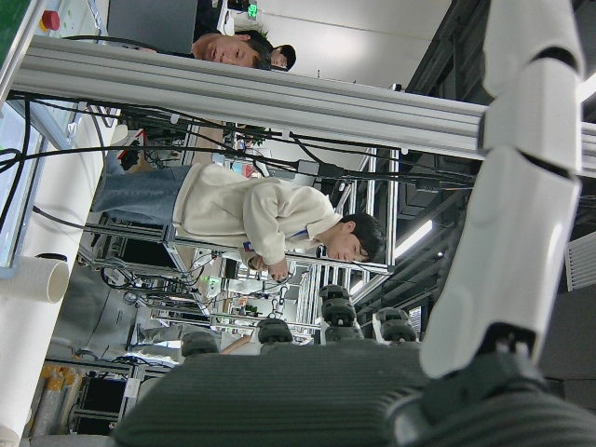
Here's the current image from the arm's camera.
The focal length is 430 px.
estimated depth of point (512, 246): 7.2 centimeters
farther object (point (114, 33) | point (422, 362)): point (114, 33)
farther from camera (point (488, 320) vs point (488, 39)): point (488, 39)
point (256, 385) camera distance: 9.0 centimeters
